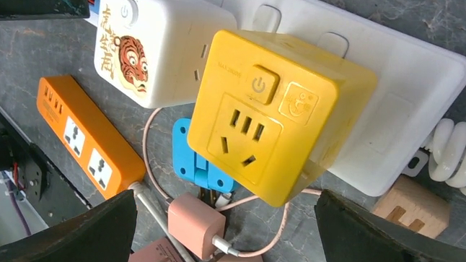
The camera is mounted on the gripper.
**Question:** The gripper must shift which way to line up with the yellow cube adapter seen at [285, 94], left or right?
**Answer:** right

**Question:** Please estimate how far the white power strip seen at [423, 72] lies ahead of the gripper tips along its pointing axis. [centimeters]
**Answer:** about 3.8 cm

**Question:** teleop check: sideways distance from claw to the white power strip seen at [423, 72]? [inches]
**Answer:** 3.5 in to the right

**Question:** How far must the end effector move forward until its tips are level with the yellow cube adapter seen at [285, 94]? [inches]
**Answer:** about 0.5 in

